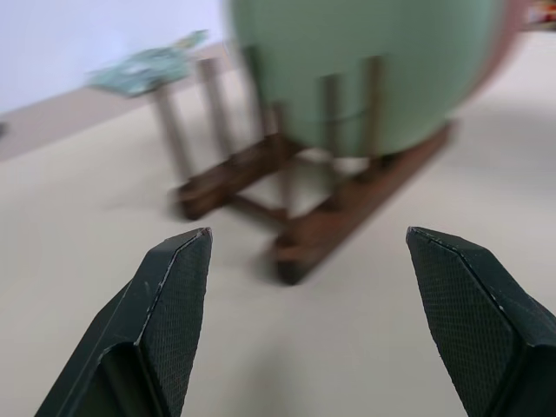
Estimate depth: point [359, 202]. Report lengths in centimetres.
I'd say 20.5cm.

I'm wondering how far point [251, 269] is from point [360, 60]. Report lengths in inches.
Just about 5.1in.

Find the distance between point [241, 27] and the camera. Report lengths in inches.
Depth: 9.4in.

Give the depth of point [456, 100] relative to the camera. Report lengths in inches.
I'd say 7.3in.

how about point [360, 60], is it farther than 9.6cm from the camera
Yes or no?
Yes.

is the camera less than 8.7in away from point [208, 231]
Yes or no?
Yes.

